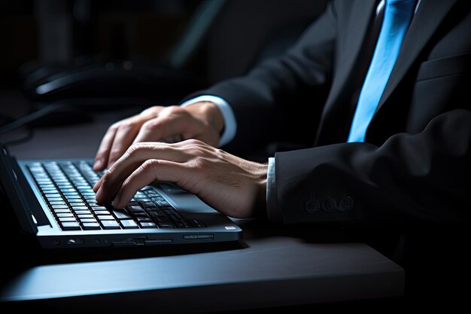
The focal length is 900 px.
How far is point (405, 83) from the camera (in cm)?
119.1
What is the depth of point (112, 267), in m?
0.880
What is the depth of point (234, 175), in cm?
104.7
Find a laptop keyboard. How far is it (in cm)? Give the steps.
Position in the image: (93, 214)
Opposite edges: (27, 166), (203, 225)
Size in pixels = √((203 − 27)² + (225 − 166)²) = 186 px
Physical size ≈ 21.0 cm
Distance from the camera = focal length × physical size / size in pixels = 900 × 21.0 / 186 = 101.6 cm
